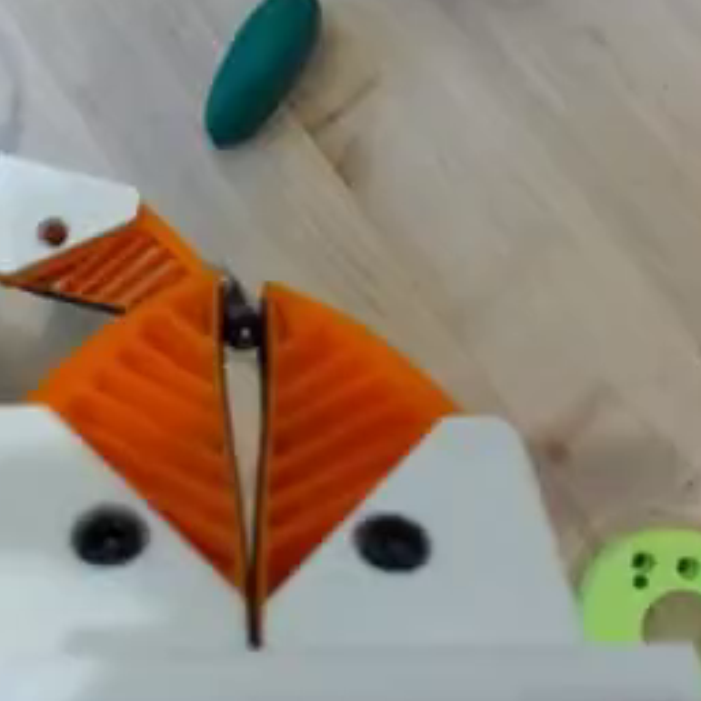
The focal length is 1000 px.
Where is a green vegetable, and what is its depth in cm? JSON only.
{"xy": [271, 50], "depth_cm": 49.3}
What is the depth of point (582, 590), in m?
0.455
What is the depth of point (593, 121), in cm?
49.9
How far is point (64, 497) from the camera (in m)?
0.122
